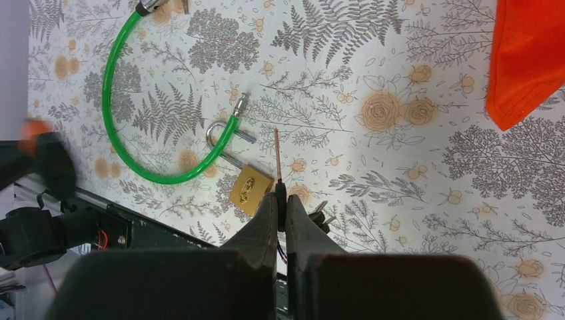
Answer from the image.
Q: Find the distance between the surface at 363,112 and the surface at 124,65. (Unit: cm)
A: As the crow flies, the surface at 363,112 to the surface at 124,65 is 41.1 centimetres.
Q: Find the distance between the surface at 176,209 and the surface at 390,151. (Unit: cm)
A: As the crow flies, the surface at 176,209 to the surface at 390,151 is 34.0 centimetres.
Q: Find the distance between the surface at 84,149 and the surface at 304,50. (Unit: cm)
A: As the crow flies, the surface at 84,149 to the surface at 304,50 is 47.3 centimetres.
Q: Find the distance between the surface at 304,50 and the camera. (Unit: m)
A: The range from the camera to the surface at 304,50 is 0.355 metres.
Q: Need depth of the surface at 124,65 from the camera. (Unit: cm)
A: The surface at 124,65 has a depth from the camera of 48.8 centimetres.
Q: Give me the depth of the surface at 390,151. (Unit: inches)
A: In this image, the depth of the surface at 390,151 is roughly 12.8 inches.
